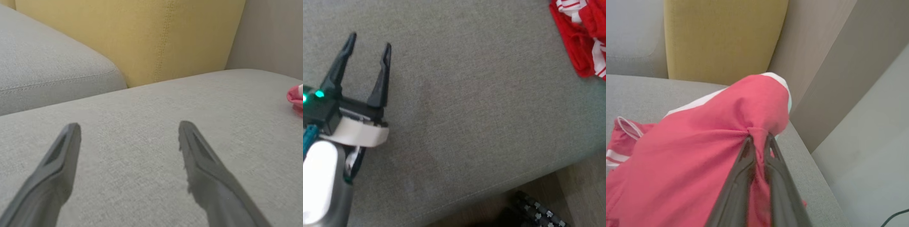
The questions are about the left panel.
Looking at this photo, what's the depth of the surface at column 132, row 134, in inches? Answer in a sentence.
Measured from the camera, the surface at column 132, row 134 is 10.0in away.
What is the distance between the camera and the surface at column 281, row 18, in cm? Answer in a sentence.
The z-distance from the camera to the surface at column 281, row 18 is 66.2cm.
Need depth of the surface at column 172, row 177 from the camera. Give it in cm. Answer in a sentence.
The depth of the surface at column 172, row 177 is 20.6cm.
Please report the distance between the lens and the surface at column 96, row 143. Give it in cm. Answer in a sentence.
Along the camera's viewing axis, the surface at column 96, row 143 is 23.4cm out.
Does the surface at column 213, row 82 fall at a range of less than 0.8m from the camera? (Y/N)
Y
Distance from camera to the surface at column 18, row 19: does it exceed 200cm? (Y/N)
N
